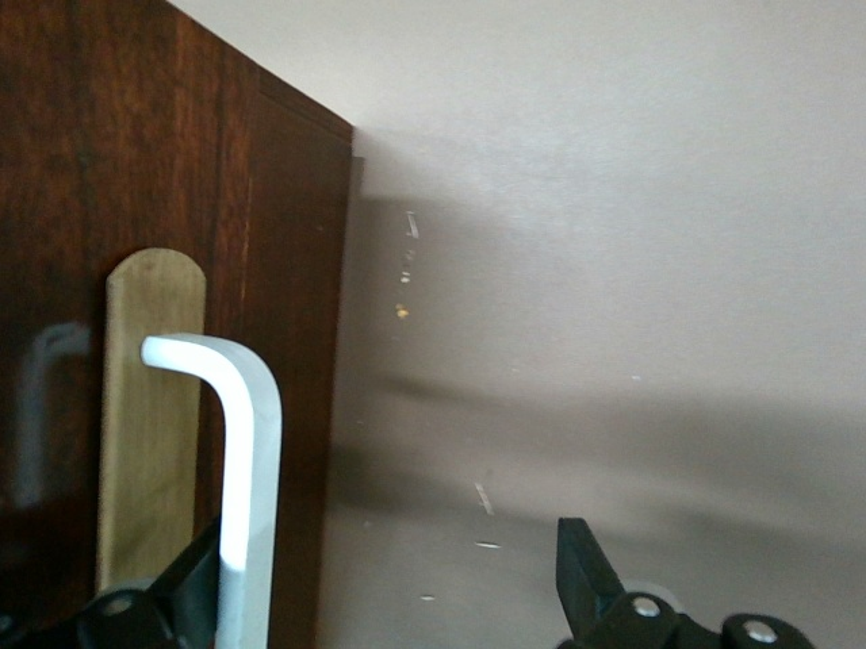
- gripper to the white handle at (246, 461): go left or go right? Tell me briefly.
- Easy: left.
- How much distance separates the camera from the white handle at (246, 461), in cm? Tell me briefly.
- Maybe 12.4 cm.
